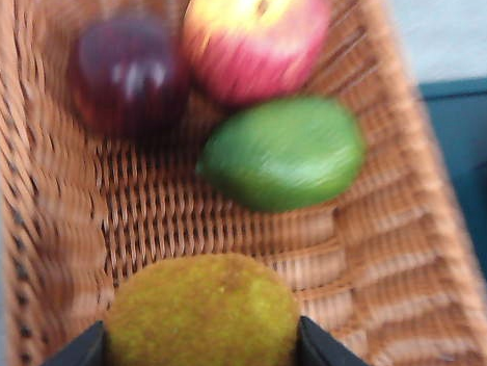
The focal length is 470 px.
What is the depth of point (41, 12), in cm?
23.6
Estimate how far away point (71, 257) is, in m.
0.215
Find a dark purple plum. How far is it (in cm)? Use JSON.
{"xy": [128, 74], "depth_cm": 21.2}
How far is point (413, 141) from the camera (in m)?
0.224
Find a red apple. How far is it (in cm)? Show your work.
Location: (258, 32)
Edges: (183, 37), (325, 37)
Span in pixels = 325 − 183 = 142 px
True span ≈ 6.8 cm
Depth = focal length × true span ÷ span in pixels = 470 × 6.8 ÷ 142 = 22.5 cm
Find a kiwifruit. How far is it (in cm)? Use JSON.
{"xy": [200, 360], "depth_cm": 10.1}
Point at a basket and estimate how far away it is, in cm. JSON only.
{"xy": [382, 271], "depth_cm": 23.5}
